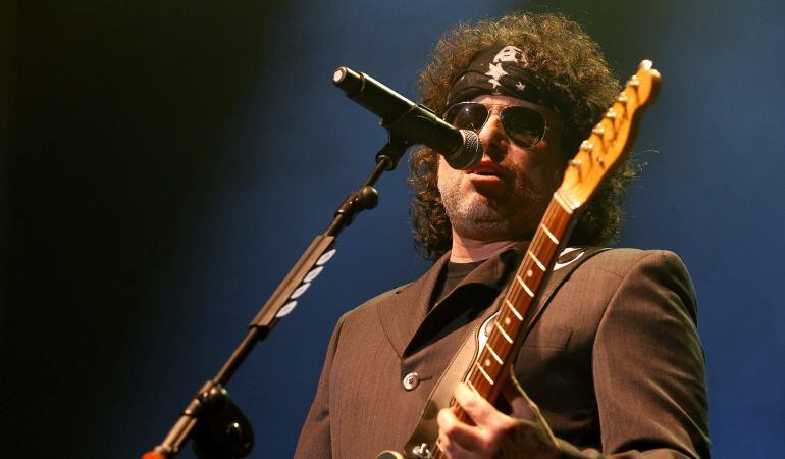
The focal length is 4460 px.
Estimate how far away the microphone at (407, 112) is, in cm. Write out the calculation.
Edge pixels: (332, 78), (480, 158)
Actual size parallel to the image plane ≈ 21.0 cm
Size in pixels = √((480 − 332)² + (158 − 78)²) = 168 px
Depth = focal length × actual size ÷ size in pixels = 4460 × 21.0 ÷ 168 = 557.5 cm
